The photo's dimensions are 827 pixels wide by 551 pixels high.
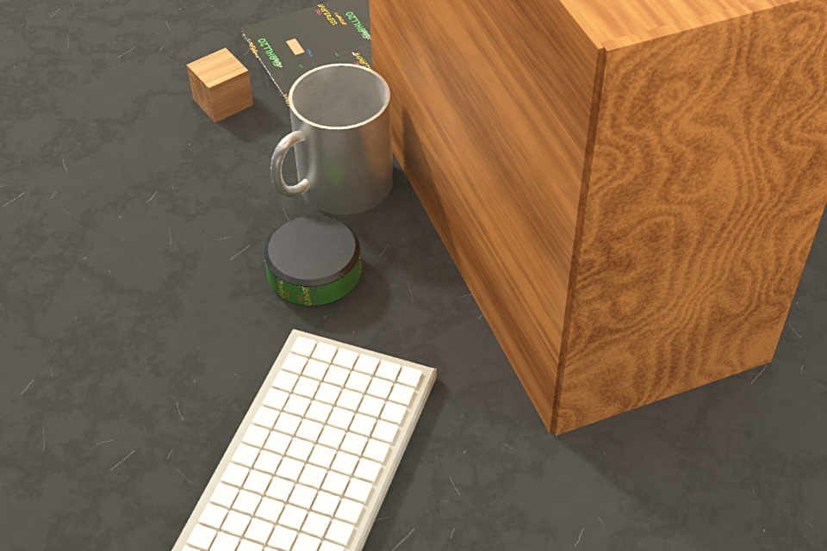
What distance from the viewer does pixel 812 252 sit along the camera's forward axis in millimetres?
1091

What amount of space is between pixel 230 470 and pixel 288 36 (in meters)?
0.554

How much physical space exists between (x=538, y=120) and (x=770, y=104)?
0.148 m

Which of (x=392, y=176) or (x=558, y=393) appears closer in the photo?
(x=558, y=393)

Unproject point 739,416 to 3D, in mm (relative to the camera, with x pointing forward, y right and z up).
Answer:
(973, 265, -114)

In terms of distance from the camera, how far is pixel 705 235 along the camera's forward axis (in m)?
0.840

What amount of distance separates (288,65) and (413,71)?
0.268 meters

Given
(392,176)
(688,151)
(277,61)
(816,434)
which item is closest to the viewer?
(688,151)

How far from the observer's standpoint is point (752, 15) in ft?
2.288

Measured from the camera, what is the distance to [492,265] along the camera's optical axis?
98.2cm

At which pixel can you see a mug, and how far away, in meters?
(342, 153), 1.072 meters

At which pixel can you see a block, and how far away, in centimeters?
(220,84), 119.3 centimeters

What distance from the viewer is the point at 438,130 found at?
1.019m

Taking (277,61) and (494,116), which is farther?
(277,61)

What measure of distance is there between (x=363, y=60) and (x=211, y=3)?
21.2 centimetres

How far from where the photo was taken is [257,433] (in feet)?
3.110

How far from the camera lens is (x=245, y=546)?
2.894 feet

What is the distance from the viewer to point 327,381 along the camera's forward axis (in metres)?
0.982

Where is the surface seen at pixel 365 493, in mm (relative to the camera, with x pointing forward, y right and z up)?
(910, -36, -166)
